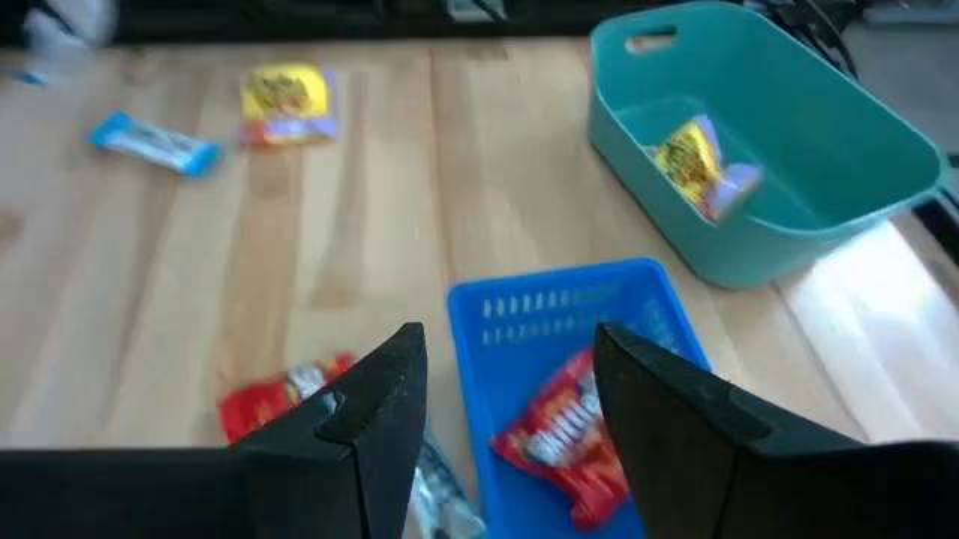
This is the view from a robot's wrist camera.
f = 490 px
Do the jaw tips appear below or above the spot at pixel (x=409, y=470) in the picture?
above
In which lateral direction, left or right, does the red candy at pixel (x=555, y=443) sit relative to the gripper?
right
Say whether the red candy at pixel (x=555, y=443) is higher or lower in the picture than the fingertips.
lower
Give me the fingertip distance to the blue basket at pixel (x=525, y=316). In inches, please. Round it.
6 inches
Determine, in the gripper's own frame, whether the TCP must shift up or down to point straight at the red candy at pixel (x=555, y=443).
down
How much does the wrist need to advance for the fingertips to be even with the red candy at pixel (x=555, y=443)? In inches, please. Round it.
4 inches
